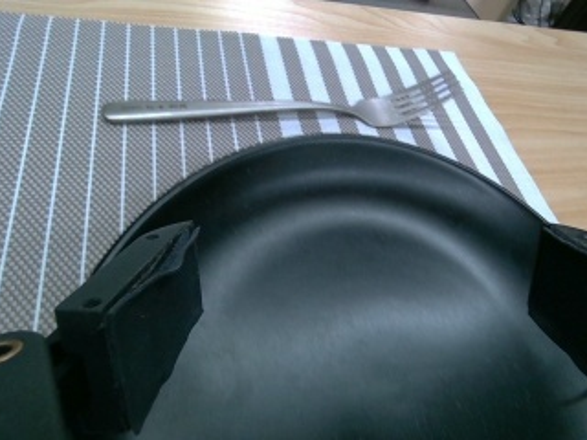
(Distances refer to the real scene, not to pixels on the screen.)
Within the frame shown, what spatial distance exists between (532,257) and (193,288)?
0.156m

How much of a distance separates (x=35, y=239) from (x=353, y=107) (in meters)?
0.170

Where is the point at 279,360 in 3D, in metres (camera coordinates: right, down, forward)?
(-0.005, 0.050, 0.143)

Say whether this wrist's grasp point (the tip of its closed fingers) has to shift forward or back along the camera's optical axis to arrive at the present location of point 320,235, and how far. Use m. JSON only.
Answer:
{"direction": "forward", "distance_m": 0.057}

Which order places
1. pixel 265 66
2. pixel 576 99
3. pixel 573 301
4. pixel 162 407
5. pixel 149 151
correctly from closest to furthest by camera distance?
pixel 573 301 → pixel 162 407 → pixel 149 151 → pixel 265 66 → pixel 576 99

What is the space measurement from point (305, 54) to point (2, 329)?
0.211 metres

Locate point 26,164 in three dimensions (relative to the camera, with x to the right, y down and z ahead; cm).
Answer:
(-11.1, -2.3, 17.6)

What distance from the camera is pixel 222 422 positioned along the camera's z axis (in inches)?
5.04

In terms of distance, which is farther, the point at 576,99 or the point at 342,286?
the point at 576,99

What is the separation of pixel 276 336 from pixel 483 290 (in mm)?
96

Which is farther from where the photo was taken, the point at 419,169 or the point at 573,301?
the point at 419,169

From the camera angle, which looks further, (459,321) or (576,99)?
(576,99)

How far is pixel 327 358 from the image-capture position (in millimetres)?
146

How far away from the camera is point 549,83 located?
0.300m

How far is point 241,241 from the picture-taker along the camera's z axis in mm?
157

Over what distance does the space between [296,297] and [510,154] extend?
176 millimetres

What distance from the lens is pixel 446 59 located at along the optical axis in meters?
0.287

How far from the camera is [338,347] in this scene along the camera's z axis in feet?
0.490

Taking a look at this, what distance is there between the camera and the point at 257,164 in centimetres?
16.1

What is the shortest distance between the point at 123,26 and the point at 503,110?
248mm

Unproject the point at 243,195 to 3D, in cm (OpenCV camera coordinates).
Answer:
(-1.9, -1.0, 15.9)

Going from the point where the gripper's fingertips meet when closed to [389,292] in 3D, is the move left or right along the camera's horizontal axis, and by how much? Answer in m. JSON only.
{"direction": "right", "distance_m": 0.021}

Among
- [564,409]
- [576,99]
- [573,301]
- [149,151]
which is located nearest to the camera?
[573,301]

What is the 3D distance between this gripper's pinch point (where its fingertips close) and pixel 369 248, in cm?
6.2

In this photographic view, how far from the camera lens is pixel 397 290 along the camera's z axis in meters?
0.166

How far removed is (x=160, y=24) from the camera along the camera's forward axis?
0.801 feet

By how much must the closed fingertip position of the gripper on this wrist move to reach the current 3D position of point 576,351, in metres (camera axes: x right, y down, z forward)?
(0.037, 0.019, -0.037)
